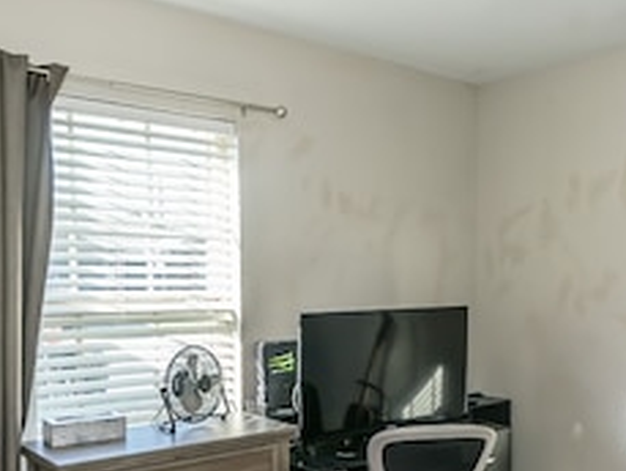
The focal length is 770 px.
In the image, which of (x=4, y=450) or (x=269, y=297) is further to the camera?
(x=269, y=297)

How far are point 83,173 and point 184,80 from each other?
1.78ft

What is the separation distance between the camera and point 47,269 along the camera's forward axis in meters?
2.85

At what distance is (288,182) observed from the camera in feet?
11.3

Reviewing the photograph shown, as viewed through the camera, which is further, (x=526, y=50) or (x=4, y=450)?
(x=526, y=50)

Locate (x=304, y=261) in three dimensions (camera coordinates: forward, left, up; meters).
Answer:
(3.49, 0.01, -0.13)

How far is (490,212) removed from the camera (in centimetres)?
398

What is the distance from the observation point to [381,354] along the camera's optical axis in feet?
10.8

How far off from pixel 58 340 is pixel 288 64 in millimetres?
1473

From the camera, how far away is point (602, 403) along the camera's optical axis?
131 inches

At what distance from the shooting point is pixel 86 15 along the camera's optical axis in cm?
301

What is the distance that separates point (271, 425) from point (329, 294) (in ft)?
2.78

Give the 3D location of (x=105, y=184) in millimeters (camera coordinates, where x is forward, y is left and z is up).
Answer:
(3035, 719, 166)

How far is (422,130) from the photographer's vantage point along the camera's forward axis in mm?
3895

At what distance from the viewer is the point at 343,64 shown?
12.0 feet

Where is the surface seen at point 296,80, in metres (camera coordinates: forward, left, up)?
(3.50, 0.04, 0.65)

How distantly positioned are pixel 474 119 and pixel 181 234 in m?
1.75

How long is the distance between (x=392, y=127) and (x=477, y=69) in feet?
1.70

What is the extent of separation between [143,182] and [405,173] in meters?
1.29

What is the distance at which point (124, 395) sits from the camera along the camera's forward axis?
3033 millimetres
